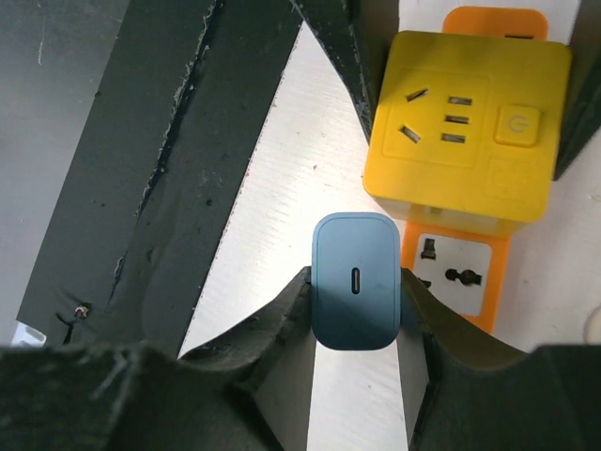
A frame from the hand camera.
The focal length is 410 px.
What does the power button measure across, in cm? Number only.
1.2
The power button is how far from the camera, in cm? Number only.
12.5
